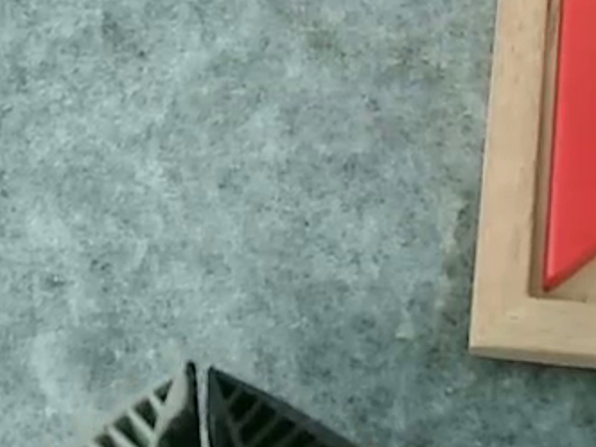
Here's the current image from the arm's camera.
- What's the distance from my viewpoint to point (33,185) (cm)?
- 18.9 centimeters
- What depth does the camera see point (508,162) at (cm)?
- 16.1 centimeters
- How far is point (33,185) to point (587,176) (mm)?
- 121 millimeters
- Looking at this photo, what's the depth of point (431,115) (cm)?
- 17.7 centimeters
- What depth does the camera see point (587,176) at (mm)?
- 155 millimeters
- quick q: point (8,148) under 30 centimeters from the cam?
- yes
